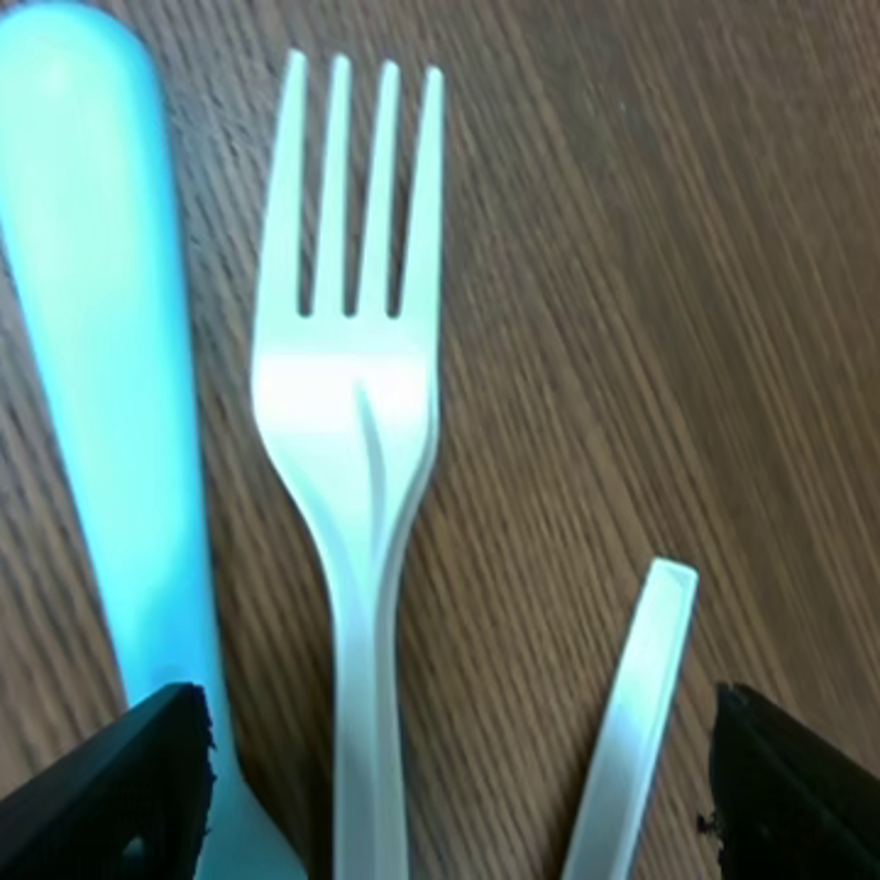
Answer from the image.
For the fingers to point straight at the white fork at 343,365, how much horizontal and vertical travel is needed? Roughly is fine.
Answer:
2 centimeters to the left / 3 centimeters up
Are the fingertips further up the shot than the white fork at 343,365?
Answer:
no
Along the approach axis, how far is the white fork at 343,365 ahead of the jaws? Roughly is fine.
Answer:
about 3 centimeters
